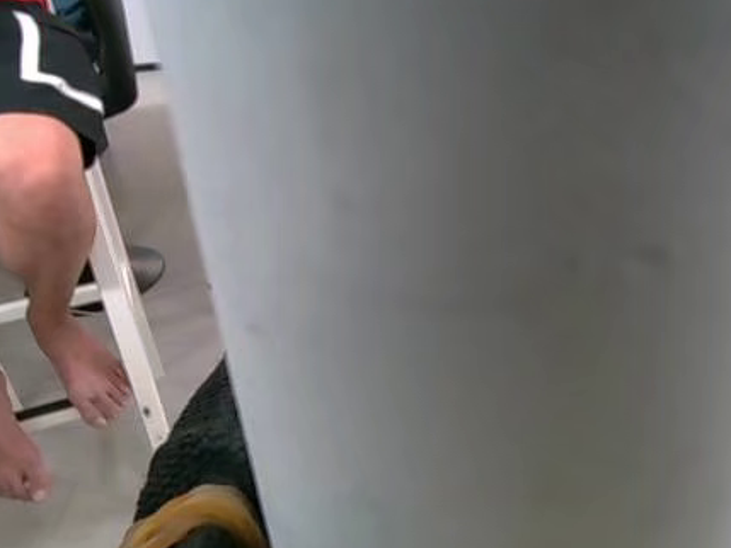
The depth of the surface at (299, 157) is 48 mm.
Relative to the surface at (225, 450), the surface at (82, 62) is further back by 829 mm.
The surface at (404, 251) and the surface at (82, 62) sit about 966 mm from each other.
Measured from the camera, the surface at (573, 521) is 57 mm away.
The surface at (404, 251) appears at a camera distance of 48 mm.
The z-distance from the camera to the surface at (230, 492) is 66 mm.
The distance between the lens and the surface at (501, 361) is 50 mm.
